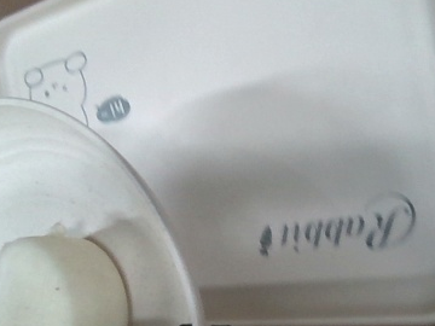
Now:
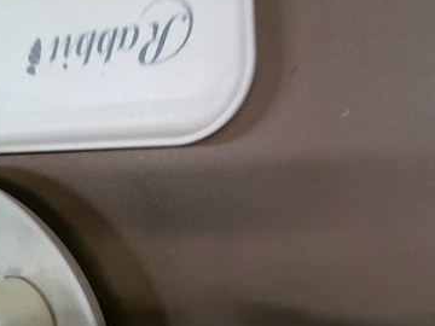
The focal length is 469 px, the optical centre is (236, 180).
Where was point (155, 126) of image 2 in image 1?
[389, 299]
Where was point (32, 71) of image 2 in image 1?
[264, 252]
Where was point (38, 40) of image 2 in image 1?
[267, 227]
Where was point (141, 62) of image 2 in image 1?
[369, 246]
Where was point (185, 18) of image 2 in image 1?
[407, 211]
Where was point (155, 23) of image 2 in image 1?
[379, 215]
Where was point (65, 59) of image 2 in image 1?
[296, 243]
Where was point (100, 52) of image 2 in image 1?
[329, 237]
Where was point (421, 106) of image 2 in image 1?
out of view
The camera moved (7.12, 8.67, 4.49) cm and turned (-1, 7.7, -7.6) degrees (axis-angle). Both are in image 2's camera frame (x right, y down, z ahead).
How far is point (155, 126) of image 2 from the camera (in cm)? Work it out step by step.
In image 1: (389, 299)
Lens distortion: small
Corrected for the turn = (389, 299) rotated by (1, -7.7, 7.6) degrees = (306, 301)
Shift in y = 301 - 126 = 175 px
Pixels from centre = 301 - 180 = 121 px
Depth = (focal length * move down - pixels from centre * move ahead) / shift = (469 * 8.67 - 121 * 4.49) / 175 = (4066.23 - 543.29) / 175 = 3522.94 / 175 = 20.1 cm
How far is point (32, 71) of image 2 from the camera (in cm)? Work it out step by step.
In image 1: (264, 252)
Lens distortion: small
Corrected for the turn = (264, 252) rotated by (1, -7.7, 7.6) degrees = (192, 243)
Shift in y = 243 - 71 = 172 px
Pixels from centre = 243 - 180 = 63 px
Depth = (focal length * move down - pixels from centre * move ahead) / shift = (469 * 8.67 - 63 * 4.49) / 172 = (4066.23 - 282.87) / 172 = 3783.36 / 172 = 22.0 cm
